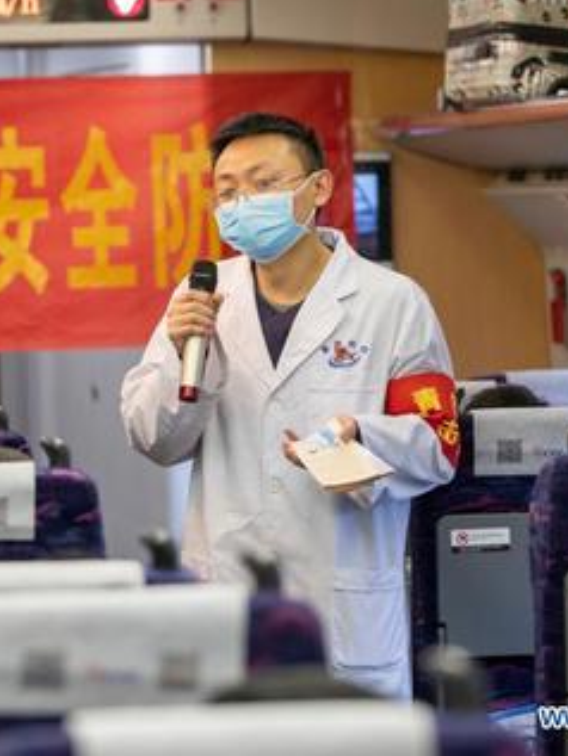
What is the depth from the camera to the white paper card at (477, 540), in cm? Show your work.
Edges: (449, 540), (511, 537)
Real size across the line of sight ~ 18.0 cm
Size in the image = sqrt((511 - 449)**2 + (540 - 537)**2) = 62 px
Focal length ~ 2390 px
Distance = focal length * real size / size in the image = 2390 * 18.0 / 62 = 693.9 cm
